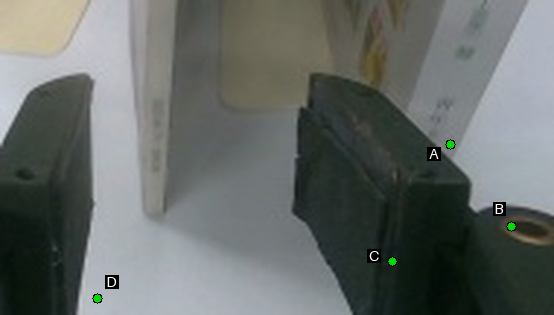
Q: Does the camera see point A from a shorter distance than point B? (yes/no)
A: no
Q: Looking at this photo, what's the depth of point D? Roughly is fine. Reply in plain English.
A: About 21 centimetres.
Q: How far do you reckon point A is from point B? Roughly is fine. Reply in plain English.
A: Straight line: 11 centimetres.
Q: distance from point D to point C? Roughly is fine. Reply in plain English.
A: I get 16 centimetres.
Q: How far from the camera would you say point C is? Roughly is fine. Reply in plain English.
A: Close to 8 centimetres.
